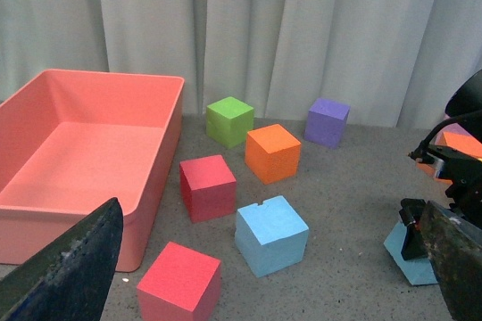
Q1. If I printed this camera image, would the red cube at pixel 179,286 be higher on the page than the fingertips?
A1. no

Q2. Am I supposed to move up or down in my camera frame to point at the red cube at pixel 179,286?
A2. down

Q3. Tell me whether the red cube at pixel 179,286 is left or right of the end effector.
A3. left

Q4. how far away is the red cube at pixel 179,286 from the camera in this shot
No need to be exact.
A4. 325 mm

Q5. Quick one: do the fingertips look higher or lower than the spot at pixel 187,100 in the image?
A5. lower

